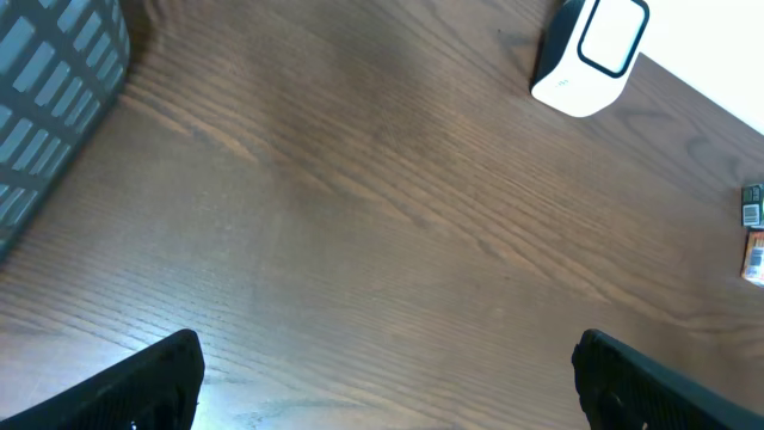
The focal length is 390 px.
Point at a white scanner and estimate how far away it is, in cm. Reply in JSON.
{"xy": [595, 30], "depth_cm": 40.9}
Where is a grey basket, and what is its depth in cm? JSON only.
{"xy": [65, 42], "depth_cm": 20.1}
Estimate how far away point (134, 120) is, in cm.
32.7
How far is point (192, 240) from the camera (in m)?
0.334
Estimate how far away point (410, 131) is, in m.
0.411
